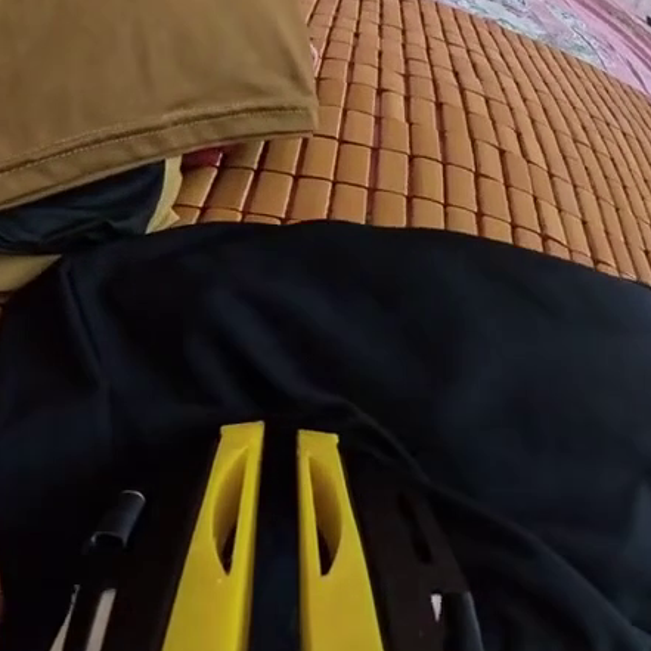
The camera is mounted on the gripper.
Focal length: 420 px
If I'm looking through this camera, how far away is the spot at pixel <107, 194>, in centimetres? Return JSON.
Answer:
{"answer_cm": 16.8}
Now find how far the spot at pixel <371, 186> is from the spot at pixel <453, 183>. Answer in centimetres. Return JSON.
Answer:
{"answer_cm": 5.9}
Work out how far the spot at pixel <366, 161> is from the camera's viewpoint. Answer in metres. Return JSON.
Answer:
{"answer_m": 0.269}
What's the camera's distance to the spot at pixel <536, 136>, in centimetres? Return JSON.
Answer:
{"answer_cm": 33.7}
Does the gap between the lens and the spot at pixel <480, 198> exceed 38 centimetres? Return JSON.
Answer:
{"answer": false}
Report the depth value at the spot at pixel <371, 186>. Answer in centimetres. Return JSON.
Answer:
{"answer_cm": 25.8}
